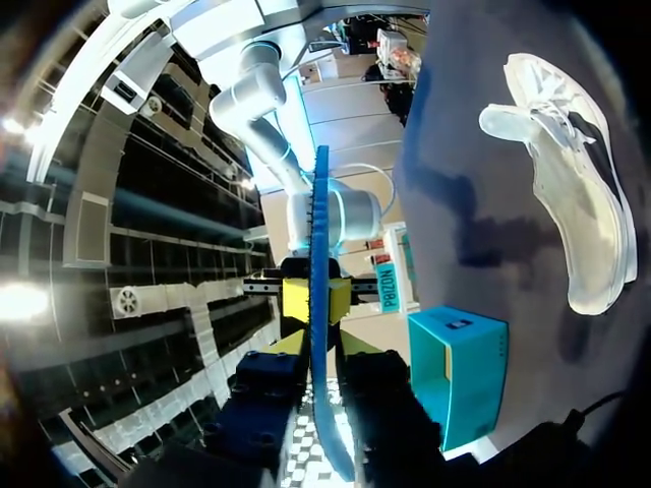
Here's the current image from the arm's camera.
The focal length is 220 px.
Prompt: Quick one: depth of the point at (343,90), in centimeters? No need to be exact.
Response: roughly 221 cm

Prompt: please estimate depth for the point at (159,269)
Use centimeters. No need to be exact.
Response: roughly 334 cm

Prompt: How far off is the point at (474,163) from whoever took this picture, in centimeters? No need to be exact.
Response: roughly 34 cm

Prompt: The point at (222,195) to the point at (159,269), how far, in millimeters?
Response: roughly 2695 mm

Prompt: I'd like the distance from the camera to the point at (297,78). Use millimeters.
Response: roughly 1532 mm

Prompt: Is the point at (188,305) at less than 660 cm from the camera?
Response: yes

